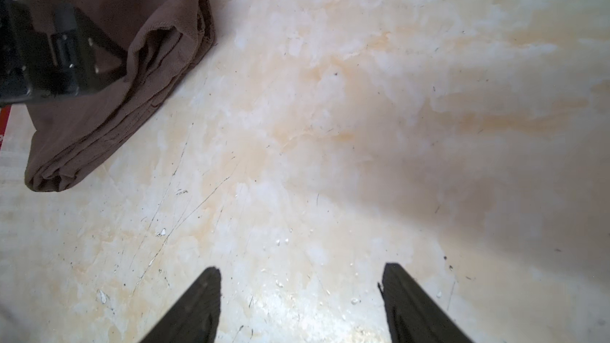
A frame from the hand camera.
<question>Is the fabric located at (89, 126) left or right of the robot hand?</question>
<answer>Going by the photo, left.</answer>
<question>remaining gripper advance to the fabric located at (89, 126)? [centimetres]</question>
<answer>20.6cm more.</answer>
